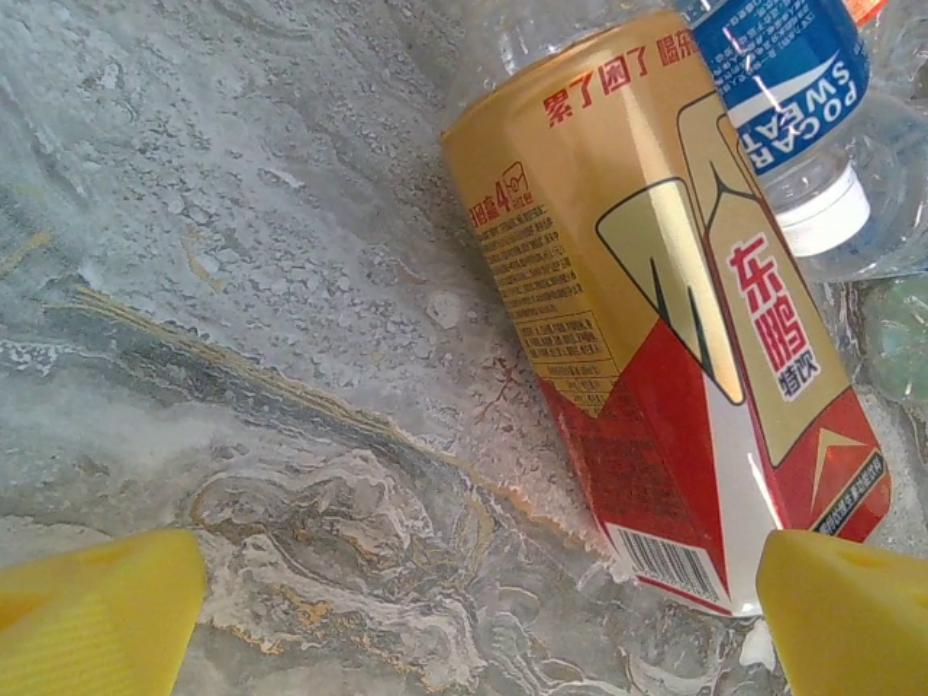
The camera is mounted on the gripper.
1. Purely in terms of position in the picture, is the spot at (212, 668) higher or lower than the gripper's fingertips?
lower
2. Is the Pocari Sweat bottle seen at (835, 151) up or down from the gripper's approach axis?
up
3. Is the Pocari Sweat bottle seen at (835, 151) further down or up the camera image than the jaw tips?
up
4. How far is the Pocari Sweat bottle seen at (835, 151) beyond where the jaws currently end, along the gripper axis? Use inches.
5 inches
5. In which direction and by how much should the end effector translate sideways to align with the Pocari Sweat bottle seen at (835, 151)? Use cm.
right 11 centimetres
